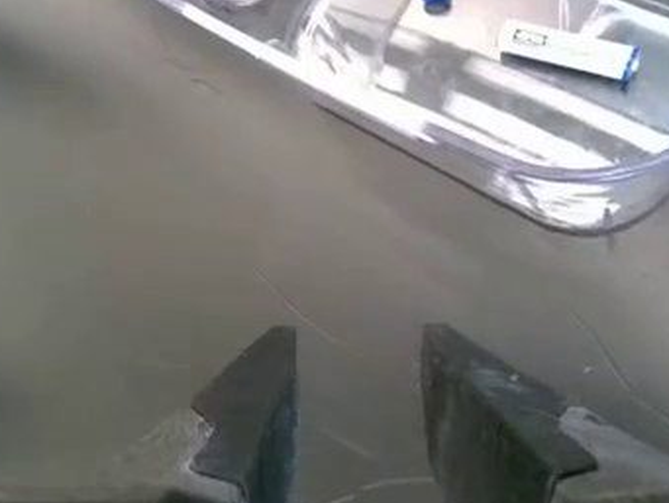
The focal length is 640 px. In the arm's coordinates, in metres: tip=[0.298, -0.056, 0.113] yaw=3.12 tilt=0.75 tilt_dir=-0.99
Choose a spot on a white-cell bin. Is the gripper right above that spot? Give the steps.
White-cell bin: pixel (573, 144)
Going straight down, the gripper lands at: (491, 377)
Error right in the image ~ 0.031 m
Error up in the image ~ 0.075 m
Image right, in the arm's axes = (cos(yaw), sin(yaw)) = (cos(3.12), sin(3.12)) = (-1.000, 0.022)
Image up, in the arm's axes = (-sin(yaw), cos(yaw)) = (-0.022, -1.000)
Move = error right * image right + error up * image up = 0.031 * (-1.000, 0.022) + 0.075 * (-0.022, -1.000) = (-0.033, -0.074) m
Target = tip + move = (0.298, -0.056) + (-0.033, -0.074) = (0.265, -0.130) m
Distance to move = sqrt((-0.033)**2 + (-0.074)**2) = 0.081 m
Lined up (within 0.02 m)? 0.081 >= 0.02, so no
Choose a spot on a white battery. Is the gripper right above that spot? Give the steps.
White battery: pixel (605, 57)
Going straight down, the gripper lands at: (491, 377)
Error right in the image ~ 0.044 m
Error up in the image ~ 0.098 m
Image right, in the arm's axes = (cos(yaw), sin(yaw)) = (cos(3.12), sin(3.12)) = (-1.000, 0.022)
Image up, in the arm's axes = (-sin(yaw), cos(yaw)) = (-0.022, -1.000)
Move = error right * image right + error up * image up = 0.044 * (-1.000, 0.022) + 0.098 * (-0.022, -1.000) = (-0.046, -0.097) m
Target = tip + move = (0.298, -0.056) + (-0.046, -0.097) = (0.252, -0.153) m
Distance to move = sqrt((-0.046)**2 + (-0.097)**2) = 0.107 m
Lined up (within 0.02 m)? 0.107 >= 0.02, so no
